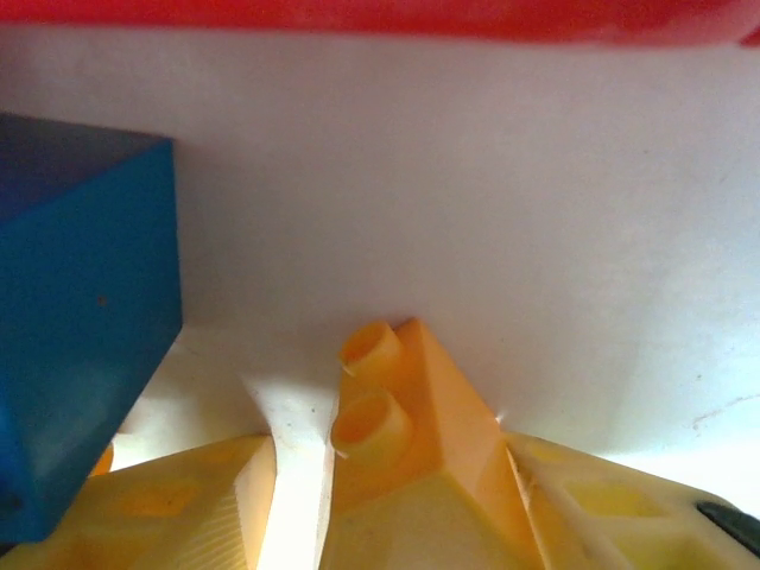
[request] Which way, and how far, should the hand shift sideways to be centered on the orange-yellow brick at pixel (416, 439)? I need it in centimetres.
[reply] 0.4 centimeters right
